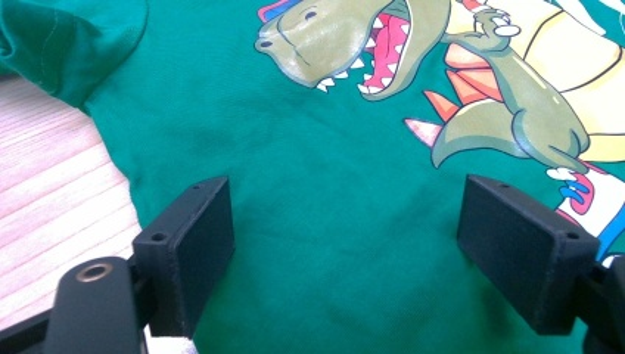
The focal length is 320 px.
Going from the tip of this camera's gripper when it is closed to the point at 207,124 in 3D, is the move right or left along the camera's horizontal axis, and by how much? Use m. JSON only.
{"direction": "left", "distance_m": 0.046}

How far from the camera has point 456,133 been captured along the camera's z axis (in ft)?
0.368

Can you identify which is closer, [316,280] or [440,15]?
[316,280]

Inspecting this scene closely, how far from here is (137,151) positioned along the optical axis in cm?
10.3

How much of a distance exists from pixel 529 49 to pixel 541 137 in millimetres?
49

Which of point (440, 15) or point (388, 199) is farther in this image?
point (440, 15)

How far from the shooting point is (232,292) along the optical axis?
8.9 cm

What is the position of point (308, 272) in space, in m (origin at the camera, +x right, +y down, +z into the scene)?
(-0.001, 0.027, 0.090)

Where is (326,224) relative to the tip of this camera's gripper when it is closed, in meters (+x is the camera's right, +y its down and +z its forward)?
(-0.005, 0.007, -0.018)

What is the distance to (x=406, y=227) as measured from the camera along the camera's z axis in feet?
0.317

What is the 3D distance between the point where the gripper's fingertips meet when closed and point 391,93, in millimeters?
51

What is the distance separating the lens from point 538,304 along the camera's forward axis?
0.222ft

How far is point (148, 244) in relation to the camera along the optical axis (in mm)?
62

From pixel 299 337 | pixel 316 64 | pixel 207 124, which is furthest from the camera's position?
pixel 316 64

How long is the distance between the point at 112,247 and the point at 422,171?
0.340 feet

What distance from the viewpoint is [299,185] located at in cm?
10.1

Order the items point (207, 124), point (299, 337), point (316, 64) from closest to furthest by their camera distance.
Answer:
point (299, 337) < point (207, 124) < point (316, 64)

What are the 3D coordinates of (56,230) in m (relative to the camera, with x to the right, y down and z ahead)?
(-0.085, 0.018, 0.106)

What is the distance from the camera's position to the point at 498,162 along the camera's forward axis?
0.345ft

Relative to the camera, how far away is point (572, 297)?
6.5 cm

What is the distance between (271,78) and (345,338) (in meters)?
0.101

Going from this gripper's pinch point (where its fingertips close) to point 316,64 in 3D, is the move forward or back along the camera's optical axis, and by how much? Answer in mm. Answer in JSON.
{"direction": "forward", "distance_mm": 23}

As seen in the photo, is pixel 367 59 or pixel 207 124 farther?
pixel 367 59

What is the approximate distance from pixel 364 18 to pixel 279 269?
0.116 meters

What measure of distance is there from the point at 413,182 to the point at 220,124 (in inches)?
2.64

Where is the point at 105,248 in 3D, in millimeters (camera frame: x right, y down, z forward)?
(-67, 23, 103)
